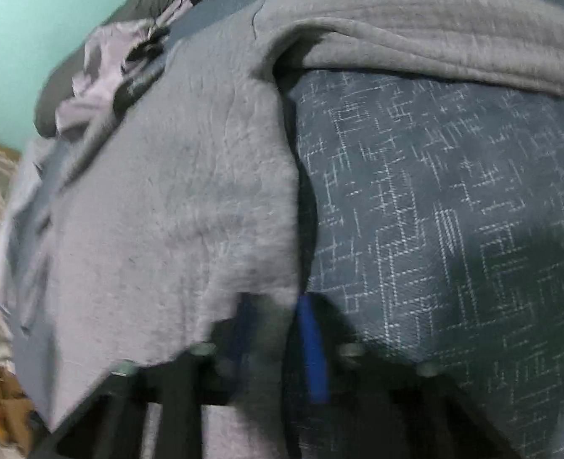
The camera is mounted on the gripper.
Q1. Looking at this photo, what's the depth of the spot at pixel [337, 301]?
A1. 11 cm.

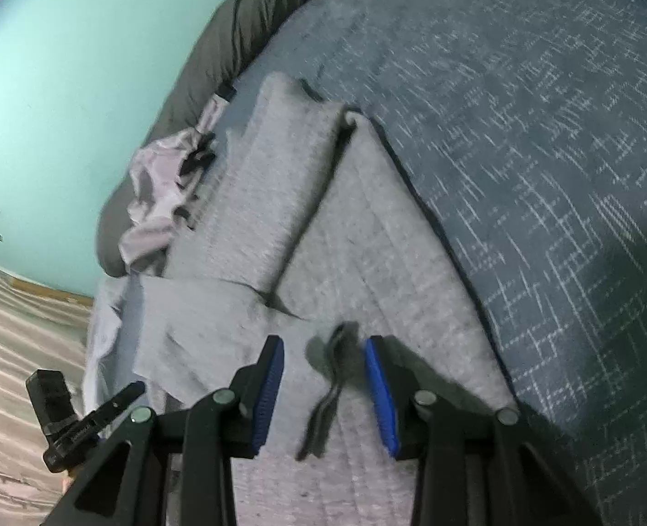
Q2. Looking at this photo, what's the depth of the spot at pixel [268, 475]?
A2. 13 cm.

